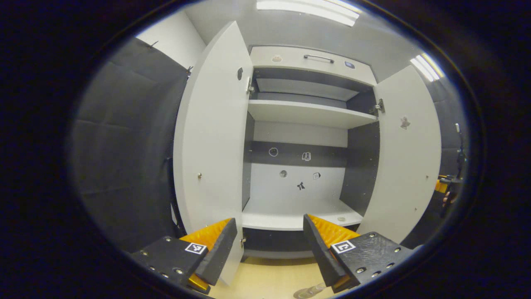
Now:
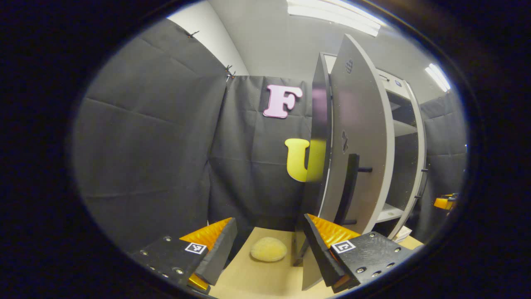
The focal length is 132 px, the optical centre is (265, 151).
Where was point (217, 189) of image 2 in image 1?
hidden
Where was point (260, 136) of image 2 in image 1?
hidden
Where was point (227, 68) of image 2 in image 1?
[188, 69]
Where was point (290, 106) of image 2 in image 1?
hidden
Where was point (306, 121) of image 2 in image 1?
hidden
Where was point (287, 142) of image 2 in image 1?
hidden
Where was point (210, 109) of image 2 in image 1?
[167, 112]
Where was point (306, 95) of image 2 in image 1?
hidden
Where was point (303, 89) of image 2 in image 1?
hidden
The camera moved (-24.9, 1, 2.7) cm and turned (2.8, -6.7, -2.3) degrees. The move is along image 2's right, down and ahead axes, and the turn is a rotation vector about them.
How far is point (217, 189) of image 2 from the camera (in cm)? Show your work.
Same point in image 1: hidden, so can't triangulate
Estimated depth ≈ 84.8 cm
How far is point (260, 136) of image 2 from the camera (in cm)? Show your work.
Same point in image 1: hidden, so can't triangulate
Estimated depth ≈ 92.9 cm
